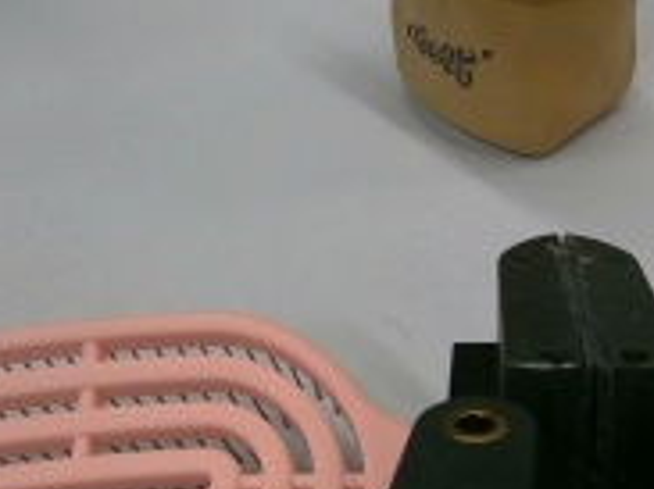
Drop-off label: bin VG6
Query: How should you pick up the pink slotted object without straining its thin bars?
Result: Grip it gently by its handle.
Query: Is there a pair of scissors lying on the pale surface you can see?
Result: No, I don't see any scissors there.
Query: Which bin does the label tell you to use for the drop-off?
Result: Bin VG6
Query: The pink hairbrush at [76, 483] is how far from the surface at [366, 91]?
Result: 179 millimeters
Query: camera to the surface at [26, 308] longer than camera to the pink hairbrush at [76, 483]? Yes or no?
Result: yes
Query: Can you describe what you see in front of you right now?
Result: A pale, plain surface fills most of the view. A pink slotted object with dark bristle-like marks showing through its gaps lies at the lower left, and a tan container with dark lettering stands at the upper right. My dark gripper is at the lower right.
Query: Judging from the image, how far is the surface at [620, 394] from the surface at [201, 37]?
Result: 292 millimeters
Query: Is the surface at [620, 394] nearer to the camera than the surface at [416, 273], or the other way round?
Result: the surface at [620, 394]
